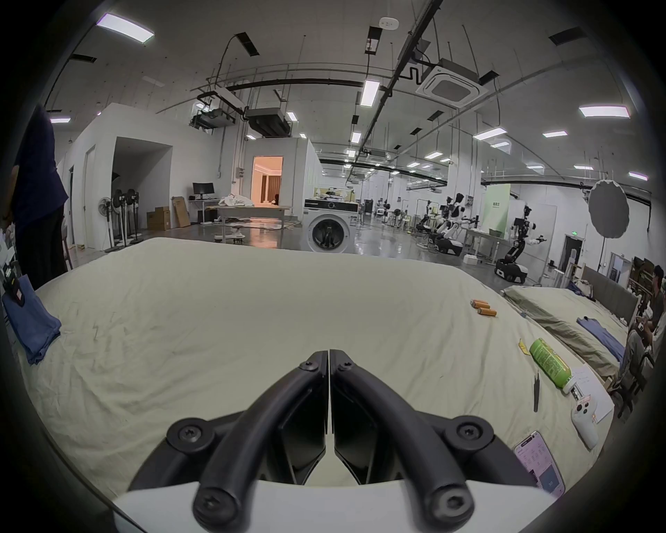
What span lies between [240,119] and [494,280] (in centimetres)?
834.1

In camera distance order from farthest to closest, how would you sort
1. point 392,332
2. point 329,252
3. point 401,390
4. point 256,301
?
point 329,252 > point 256,301 > point 392,332 > point 401,390

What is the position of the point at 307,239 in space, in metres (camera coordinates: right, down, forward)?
(-0.282, -0.308, 2.172)

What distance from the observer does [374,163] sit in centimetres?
746.8

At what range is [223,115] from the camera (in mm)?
4227

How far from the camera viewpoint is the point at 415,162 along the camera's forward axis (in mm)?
6961

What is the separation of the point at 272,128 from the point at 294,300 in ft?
21.95

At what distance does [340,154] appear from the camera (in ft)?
24.44

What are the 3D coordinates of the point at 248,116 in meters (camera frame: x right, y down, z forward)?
(-2.520, -4.518, 4.409)

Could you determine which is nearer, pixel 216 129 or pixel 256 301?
pixel 256 301

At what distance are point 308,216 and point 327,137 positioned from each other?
7.10 m

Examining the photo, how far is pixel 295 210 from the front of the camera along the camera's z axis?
22.525 ft

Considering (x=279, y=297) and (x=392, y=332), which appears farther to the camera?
(x=279, y=297)

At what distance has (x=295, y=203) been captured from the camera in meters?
6.80

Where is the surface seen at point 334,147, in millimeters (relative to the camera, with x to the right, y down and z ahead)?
(59, -5036, 7370)

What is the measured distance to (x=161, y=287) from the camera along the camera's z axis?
0.46 meters

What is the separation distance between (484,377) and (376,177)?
814.5cm

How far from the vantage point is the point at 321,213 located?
2067 millimetres

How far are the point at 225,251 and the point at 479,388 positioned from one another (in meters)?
1.07

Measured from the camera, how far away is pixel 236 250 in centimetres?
93.7

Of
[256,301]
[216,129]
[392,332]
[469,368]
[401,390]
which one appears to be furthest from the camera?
[216,129]

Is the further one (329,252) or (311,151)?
(311,151)

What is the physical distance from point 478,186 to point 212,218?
9.21 meters
